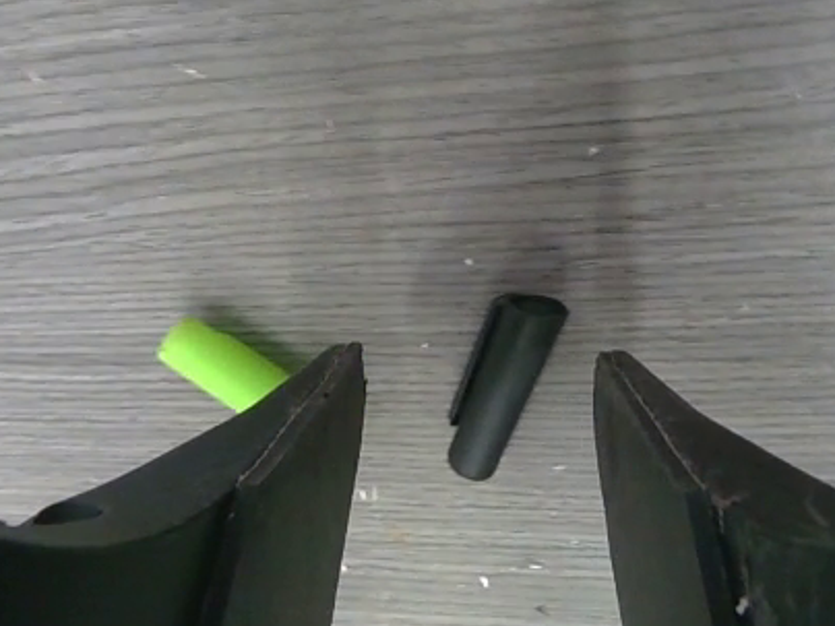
Drag the green cap at (203, 354) horizontally toward the nearest side edge of the frame. Which of its sides is at the back, left or right?
right
The green cap at (203, 354) sits toward which compass direction, west or east, if this photo was taken with the camera level and looking north?
west
